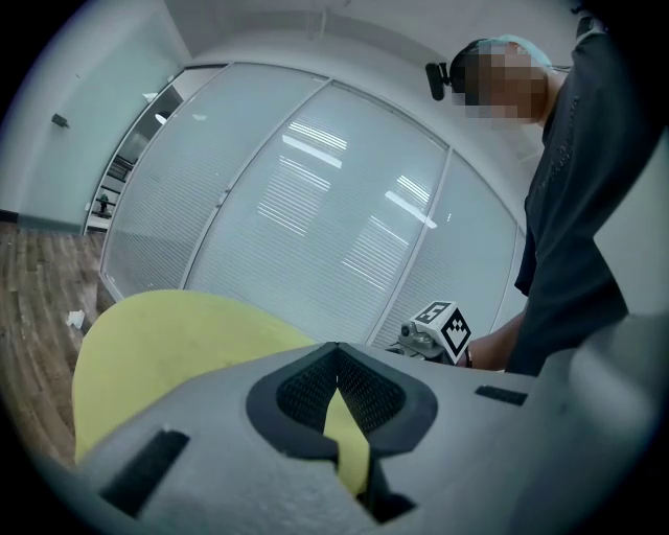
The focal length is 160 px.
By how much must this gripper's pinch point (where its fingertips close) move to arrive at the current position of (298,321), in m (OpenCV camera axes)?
(-0.201, 0.244, 0.691)

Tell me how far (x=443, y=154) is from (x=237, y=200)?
58.49 inches

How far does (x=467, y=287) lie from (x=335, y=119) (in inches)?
58.61

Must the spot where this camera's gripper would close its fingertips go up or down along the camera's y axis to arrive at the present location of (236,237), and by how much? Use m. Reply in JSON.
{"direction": "up", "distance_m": 0.202}

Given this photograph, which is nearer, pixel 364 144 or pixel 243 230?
pixel 243 230

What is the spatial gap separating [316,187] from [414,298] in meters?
0.856

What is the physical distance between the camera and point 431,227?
896 millimetres

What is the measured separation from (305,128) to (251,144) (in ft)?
1.148

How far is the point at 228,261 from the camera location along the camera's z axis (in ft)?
2.460

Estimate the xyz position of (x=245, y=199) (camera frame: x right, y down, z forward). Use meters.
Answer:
(-0.488, -0.364, 0.755)

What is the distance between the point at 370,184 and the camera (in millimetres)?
848

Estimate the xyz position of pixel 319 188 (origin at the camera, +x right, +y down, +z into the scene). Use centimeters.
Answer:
(-8.4, -42.2, 81.0)

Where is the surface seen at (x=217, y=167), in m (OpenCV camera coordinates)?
(-0.690, -0.581, 0.716)

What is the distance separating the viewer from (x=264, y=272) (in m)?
0.778

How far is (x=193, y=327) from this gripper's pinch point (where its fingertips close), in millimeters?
499

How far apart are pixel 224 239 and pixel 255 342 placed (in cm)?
57.8

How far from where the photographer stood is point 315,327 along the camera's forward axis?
31.97 inches

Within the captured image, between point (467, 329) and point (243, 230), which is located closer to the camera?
point (467, 329)

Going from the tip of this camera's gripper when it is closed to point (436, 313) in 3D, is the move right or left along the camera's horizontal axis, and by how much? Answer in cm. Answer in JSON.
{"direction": "right", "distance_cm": 14.8}

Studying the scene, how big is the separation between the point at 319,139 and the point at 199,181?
0.770 m

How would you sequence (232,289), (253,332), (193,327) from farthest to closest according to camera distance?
1. (232,289)
2. (253,332)
3. (193,327)

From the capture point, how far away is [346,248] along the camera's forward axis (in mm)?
831

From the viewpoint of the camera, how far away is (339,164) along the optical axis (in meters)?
0.823

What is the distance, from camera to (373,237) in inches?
33.49

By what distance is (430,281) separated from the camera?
2.935ft

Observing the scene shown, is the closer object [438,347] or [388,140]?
[438,347]

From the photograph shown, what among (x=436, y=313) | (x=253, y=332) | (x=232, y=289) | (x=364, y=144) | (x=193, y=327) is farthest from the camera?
(x=364, y=144)
